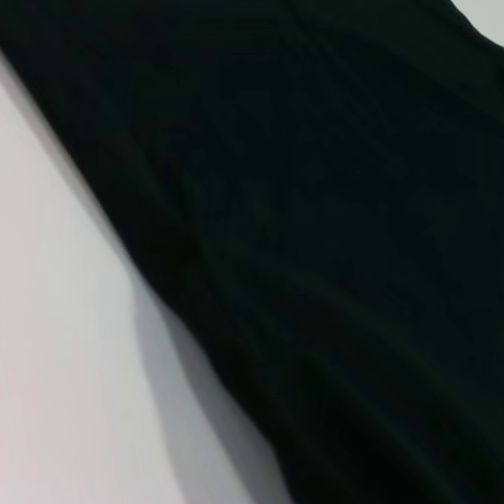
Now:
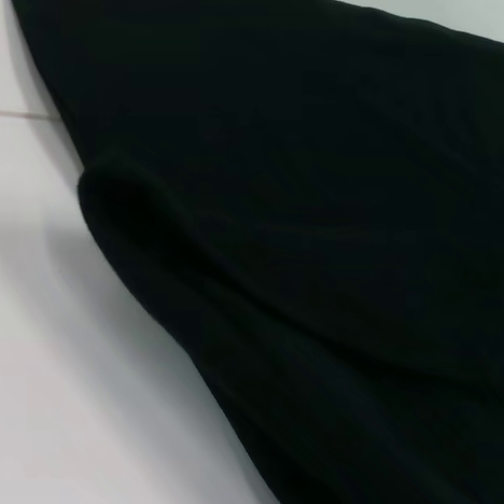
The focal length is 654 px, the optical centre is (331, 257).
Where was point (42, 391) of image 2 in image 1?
[31, 241]
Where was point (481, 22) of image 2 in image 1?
out of view
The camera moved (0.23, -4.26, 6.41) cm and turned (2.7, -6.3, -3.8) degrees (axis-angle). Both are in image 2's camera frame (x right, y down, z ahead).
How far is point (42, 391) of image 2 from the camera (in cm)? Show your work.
In image 1: (31, 241)
Lens distortion: small
With the camera's turn undone = (31, 241) rotated by (-2.7, 6.3, 3.8) degrees = (115, 255)
Shift in y = 255 - 391 = -136 px
Pixels from centre = 255 - 257 = -2 px
Depth = (focal length * move down - pixels from centre * move ahead) / shift = (654 * (-4.26) - (-2) * 6.41) / (-136) = (-2786.04 - (-12.82)) / (-136) = -2773.22 / (-136) = 20.4 cm
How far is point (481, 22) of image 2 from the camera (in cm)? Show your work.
In image 1: out of view, so can't triangulate
Depth ~ 63.0 cm
